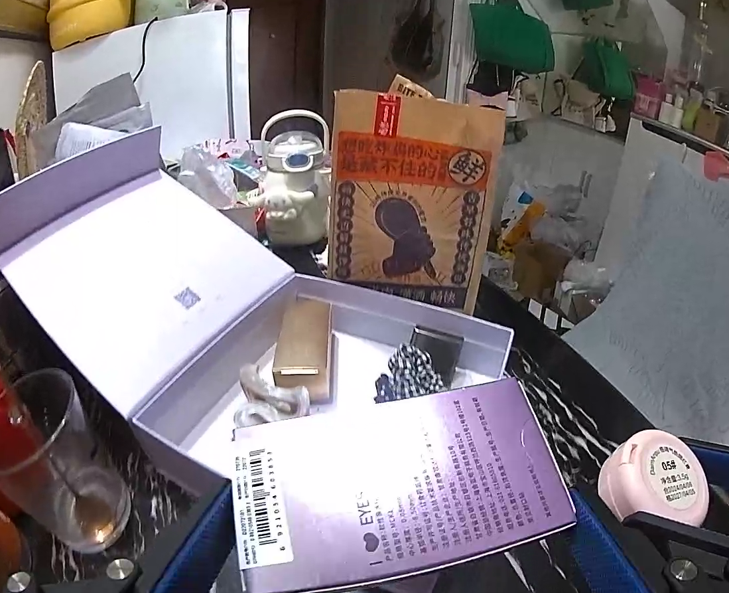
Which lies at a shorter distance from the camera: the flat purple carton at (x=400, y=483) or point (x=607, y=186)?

The flat purple carton at (x=400, y=483), by the look of it.

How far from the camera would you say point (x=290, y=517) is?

3.5 inches, roughly.

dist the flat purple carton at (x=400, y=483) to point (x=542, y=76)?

That's roughly 95.2 inches.

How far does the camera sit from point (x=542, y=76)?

Depth: 74.4 inches.

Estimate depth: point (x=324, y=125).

Somewhere near 21.1 inches.

